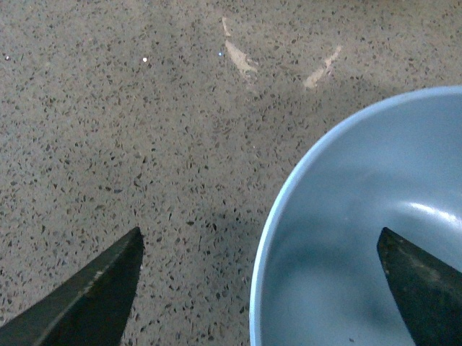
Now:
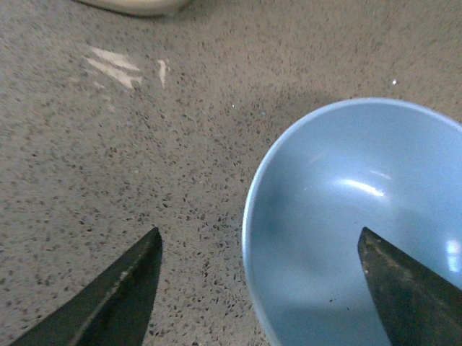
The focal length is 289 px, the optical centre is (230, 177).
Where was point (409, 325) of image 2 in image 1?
on the gripper
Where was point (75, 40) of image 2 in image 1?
[275, 24]
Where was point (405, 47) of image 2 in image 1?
out of view
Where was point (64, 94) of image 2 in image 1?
[277, 86]
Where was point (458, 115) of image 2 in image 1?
out of view
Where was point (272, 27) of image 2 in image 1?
out of view
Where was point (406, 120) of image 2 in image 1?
out of view
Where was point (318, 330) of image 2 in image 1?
out of view
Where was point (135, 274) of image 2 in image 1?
on the gripper
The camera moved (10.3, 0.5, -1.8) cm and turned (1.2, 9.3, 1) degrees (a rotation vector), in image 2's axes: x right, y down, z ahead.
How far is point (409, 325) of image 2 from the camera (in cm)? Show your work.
Same point in image 1: it moves with the camera, so can't triangulate
Estimated depth ≈ 7.6 cm
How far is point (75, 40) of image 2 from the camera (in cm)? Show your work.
Same point in image 1: (275, 24)
Lens distortion: small
Without the rotation = (275, 24) rotated by (-1.2, -9.3, -1) degrees = (225, 33)
Parallax in x = 225 - 75 = 150 px
Pixels from centre = 225 - 230 = -5 px
Depth = (focal length × move right - pixels from centre × move ahead) / parallax = (289 × 10.3 - (-5) × (-1.8)) / 150 = (2976.7 - 9) / 150 = 2967.7 / 150 = 19.8 cm
